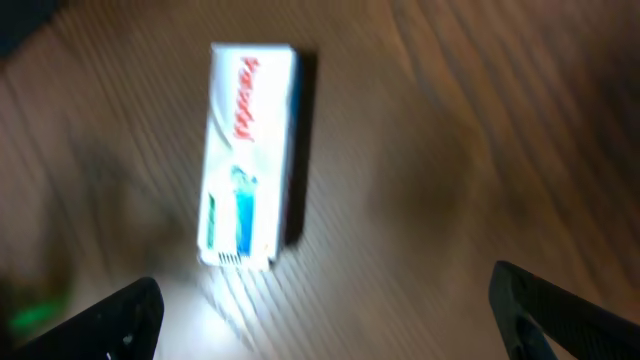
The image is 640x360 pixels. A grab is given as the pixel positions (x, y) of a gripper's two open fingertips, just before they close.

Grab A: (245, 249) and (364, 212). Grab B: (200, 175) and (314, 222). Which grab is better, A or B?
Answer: B

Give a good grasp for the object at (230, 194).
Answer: [[199, 128], [322, 175]]

